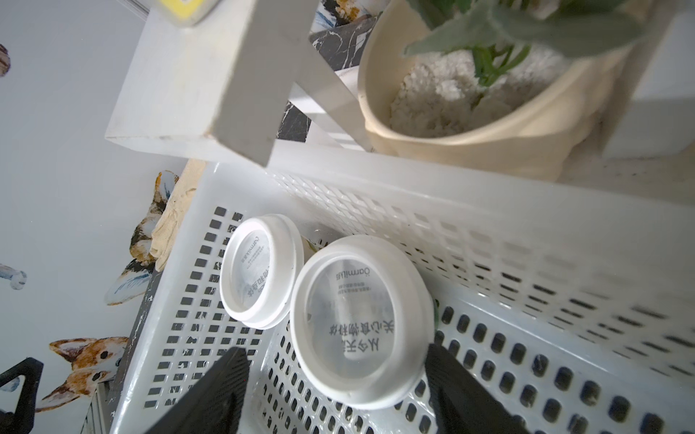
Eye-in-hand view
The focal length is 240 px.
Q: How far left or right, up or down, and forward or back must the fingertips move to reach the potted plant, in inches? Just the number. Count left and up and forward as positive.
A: [-2.9, +3.2, +2.5]
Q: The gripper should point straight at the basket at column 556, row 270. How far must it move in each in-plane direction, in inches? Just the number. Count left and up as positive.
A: [-2.6, +1.7]
